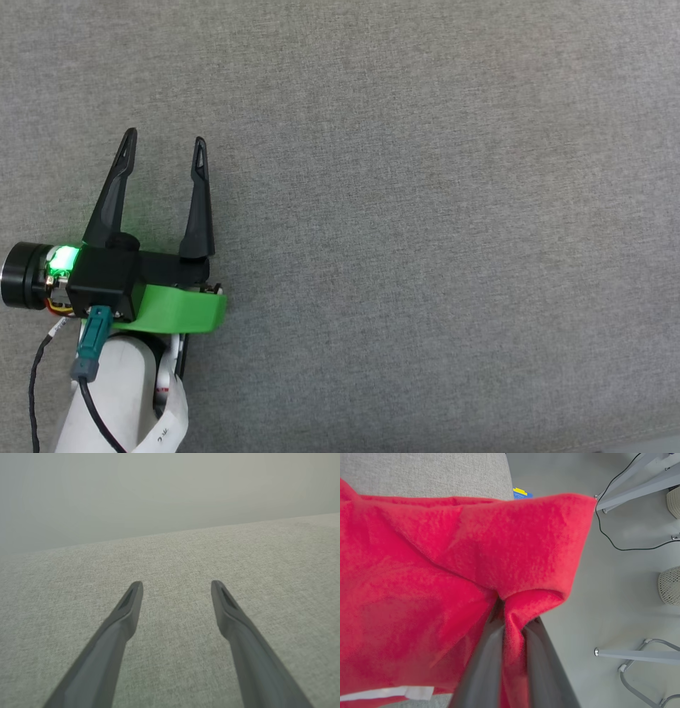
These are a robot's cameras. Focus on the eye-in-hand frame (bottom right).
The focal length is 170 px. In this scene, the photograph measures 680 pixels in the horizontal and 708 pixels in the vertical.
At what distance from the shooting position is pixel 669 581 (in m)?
1.146

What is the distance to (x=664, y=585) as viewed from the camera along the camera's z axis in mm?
1178

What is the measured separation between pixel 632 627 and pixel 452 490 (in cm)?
128.5

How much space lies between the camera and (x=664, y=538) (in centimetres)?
137.2

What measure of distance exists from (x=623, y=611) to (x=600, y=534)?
50.1cm

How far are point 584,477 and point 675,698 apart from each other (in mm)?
1495

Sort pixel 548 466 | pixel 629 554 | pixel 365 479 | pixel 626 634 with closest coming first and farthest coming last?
pixel 365 479 → pixel 548 466 → pixel 626 634 → pixel 629 554

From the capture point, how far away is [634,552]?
1.203 m

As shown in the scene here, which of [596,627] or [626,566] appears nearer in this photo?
[596,627]

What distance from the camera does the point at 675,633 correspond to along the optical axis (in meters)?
1.254

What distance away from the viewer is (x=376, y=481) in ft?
0.497

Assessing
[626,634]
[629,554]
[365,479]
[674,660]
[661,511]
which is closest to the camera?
[365,479]

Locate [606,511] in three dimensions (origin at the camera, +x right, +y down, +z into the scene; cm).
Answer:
(61.8, -44.2, 112.0)

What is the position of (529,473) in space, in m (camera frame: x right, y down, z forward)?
(0.096, -0.553, 0.892)

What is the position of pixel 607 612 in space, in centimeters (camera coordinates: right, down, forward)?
(56.5, 18.6, 102.6)

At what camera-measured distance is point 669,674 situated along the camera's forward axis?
1056 millimetres

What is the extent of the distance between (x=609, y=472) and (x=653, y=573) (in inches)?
30.97

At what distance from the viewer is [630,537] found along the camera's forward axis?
1.205 m

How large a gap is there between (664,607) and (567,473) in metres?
1.159

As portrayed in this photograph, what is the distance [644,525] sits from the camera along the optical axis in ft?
4.216

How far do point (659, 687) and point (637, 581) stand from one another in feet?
2.210

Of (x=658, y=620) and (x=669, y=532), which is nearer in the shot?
(x=658, y=620)

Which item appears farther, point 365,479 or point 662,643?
point 662,643
